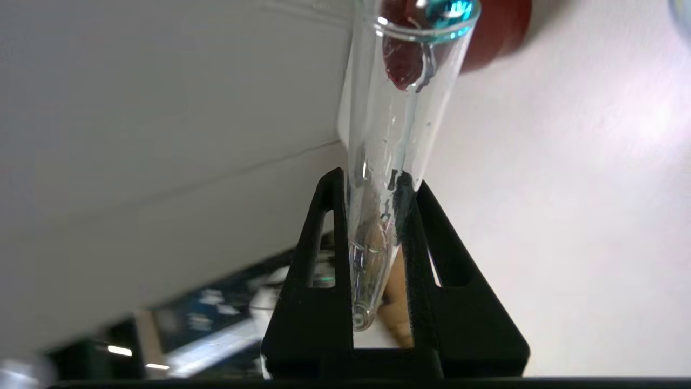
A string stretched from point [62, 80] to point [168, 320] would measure 281.7 centimeters.
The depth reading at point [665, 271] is 22.2 centimeters.
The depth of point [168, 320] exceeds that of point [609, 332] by 242.7 centimeters.
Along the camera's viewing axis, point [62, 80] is 34.0 centimeters out.
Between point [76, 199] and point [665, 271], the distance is 61.1 centimeters.
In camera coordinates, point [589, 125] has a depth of 23.6 centimeters.
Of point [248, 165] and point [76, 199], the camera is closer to point [76, 199].
